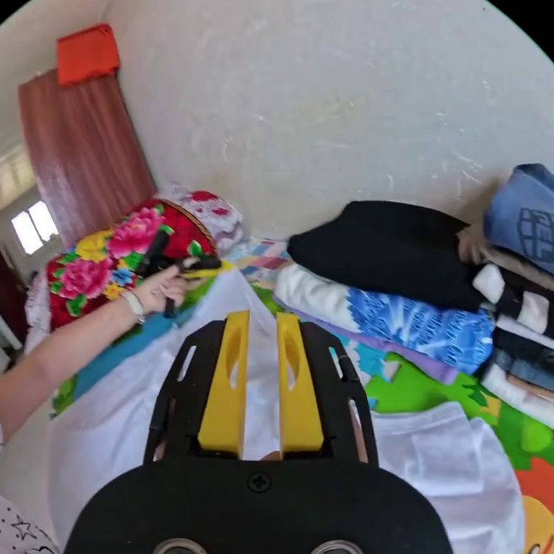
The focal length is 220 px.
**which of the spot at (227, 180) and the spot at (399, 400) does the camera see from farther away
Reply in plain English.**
Of the spot at (227, 180) and the spot at (399, 400), the one with the larger depth is the spot at (227, 180).

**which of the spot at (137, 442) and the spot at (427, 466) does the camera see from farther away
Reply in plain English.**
Of the spot at (137, 442) and the spot at (427, 466), the one with the larger depth is the spot at (137, 442).

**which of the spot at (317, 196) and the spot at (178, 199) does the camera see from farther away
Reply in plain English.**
Of the spot at (317, 196) and the spot at (178, 199), the one with the larger depth is the spot at (178, 199).

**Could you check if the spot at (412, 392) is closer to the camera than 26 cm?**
No

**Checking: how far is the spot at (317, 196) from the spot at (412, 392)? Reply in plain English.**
The vector from the spot at (317, 196) to the spot at (412, 392) has a length of 87.5 cm.

